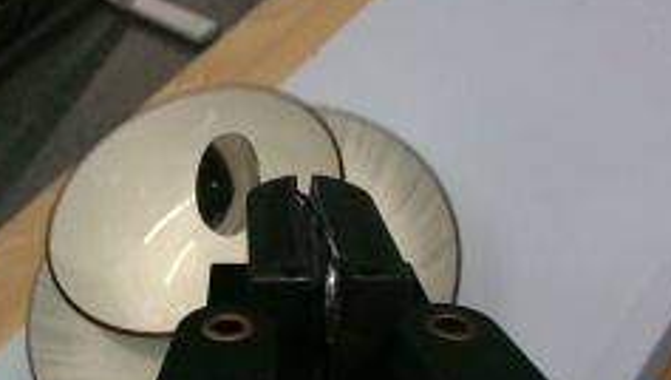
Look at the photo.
point (46, 341) depth estimate:
0.238 metres
point (403, 163) to point (389, 69) dist:
0.105 metres
depth at point (615, 293):
0.249 metres
